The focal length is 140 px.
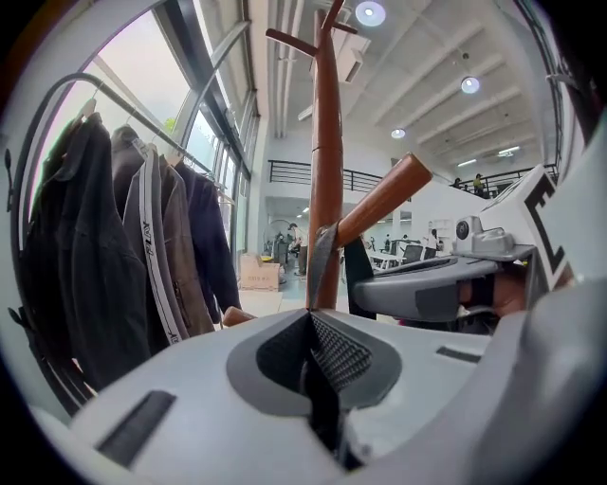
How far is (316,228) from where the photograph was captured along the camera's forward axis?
0.132m

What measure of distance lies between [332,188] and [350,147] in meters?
5.961

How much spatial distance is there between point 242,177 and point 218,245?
9.678 ft

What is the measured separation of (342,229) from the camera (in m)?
0.112

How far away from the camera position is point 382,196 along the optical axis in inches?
3.34

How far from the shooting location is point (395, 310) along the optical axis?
0.271 feet

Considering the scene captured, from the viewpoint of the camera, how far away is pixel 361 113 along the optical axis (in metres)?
4.025

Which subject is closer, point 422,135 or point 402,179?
point 402,179

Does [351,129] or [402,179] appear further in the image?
[351,129]

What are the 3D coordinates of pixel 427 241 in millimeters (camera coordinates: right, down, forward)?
(4643, -4, 4500)

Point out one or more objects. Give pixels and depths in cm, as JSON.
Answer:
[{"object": "peg", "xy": [384, 197], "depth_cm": 8.4}, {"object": "strap", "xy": [323, 254], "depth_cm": 11.2}]

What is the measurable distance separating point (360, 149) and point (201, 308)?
6271 millimetres

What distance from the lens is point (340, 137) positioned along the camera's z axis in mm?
129

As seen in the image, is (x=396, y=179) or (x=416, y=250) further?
(x=416, y=250)

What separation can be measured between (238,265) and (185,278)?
2521 millimetres

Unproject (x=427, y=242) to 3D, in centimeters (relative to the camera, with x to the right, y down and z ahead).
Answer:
(464.3, 3.2, 450.0)

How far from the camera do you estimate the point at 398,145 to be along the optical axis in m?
4.950

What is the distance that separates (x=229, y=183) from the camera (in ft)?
6.962
